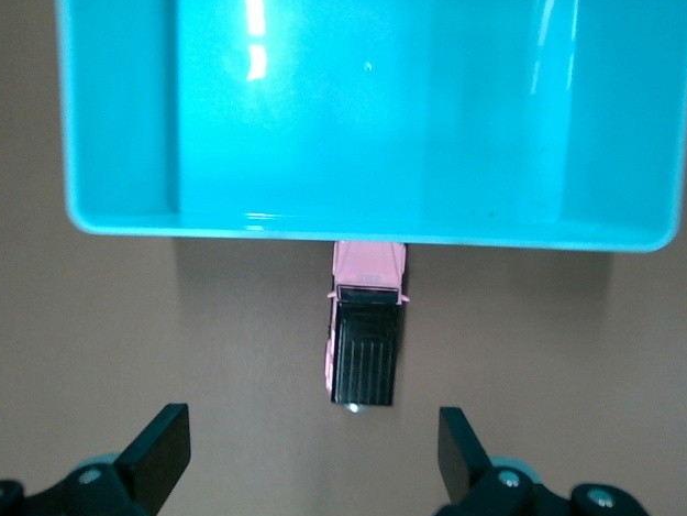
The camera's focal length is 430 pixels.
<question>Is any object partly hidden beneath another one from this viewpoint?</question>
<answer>Yes, one is.</answer>
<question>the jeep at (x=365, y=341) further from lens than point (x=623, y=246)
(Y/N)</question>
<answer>Y</answer>
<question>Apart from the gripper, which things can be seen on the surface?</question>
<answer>A blue bin and a pink and black toy vehicle.</answer>
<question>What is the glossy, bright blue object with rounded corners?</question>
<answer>It is a plastic bin or tray.</answer>
